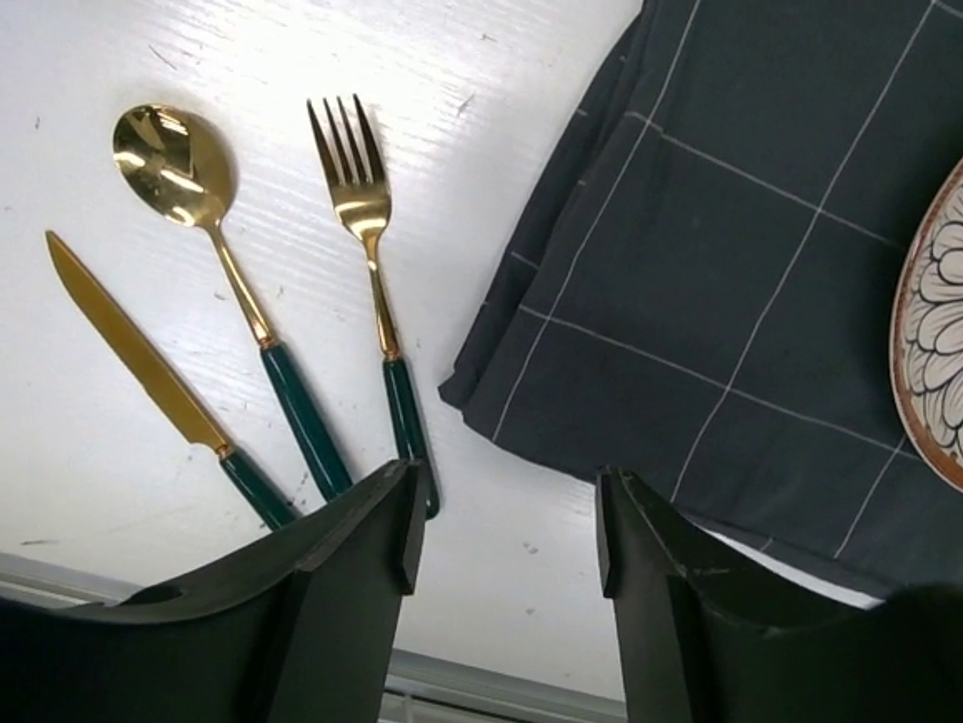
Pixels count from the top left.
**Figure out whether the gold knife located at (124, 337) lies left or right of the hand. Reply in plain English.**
Relative to the gripper, the gold knife located at (124, 337) is on the left.

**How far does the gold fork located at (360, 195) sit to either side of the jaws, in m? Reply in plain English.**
Centering the tool tip on the gold fork located at (360, 195) calls for a sideways translation of 0.066 m to the left.

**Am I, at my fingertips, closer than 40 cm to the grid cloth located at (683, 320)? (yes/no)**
Yes

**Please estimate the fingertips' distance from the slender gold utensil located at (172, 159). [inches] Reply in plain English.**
The gap from the gripper tips to the slender gold utensil located at (172, 159) is around 8.0 in.

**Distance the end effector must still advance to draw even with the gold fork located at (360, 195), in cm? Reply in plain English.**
Projected onto the approach axis, the distance from the fingertips to the gold fork located at (360, 195) comes to 15.5 cm.

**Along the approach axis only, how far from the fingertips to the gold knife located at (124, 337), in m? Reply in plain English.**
Along where the gripper points, the separation between its tips and the gold knife located at (124, 337) is 0.119 m.

